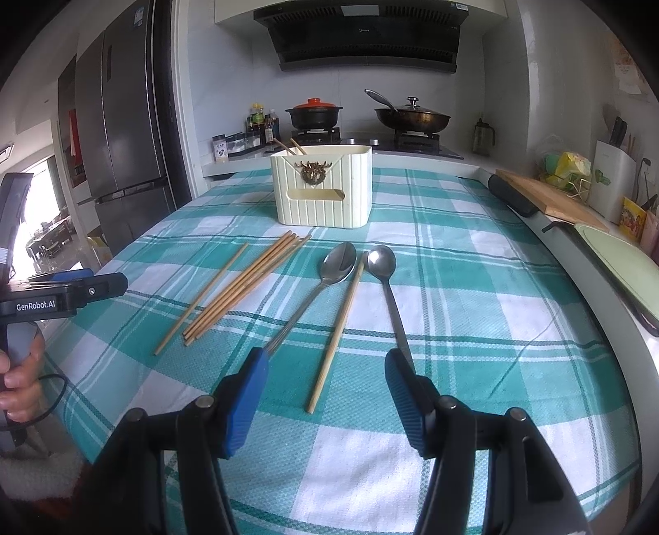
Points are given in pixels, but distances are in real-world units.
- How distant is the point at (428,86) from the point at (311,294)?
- around 132.4 centimetres
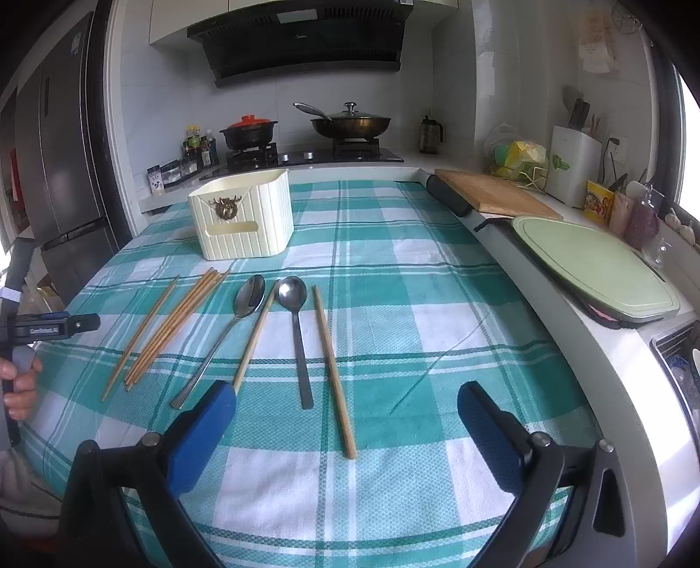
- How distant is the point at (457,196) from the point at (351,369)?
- around 44.2 centimetres
